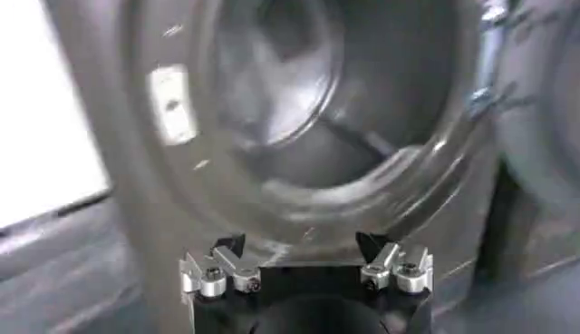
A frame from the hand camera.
[request] Which sits further from the lens, pixel [26, 170] or pixel [479, 111]?
[reply] pixel [26, 170]
[request] From where this photo was taken, how far away is pixel [470, 171] in inches? Roughly is fine. Digits only.
[reply] 22
[request] whether pixel [198, 170] is farther from the viewer than pixel [25, 30]
(yes/no)
[reply] no
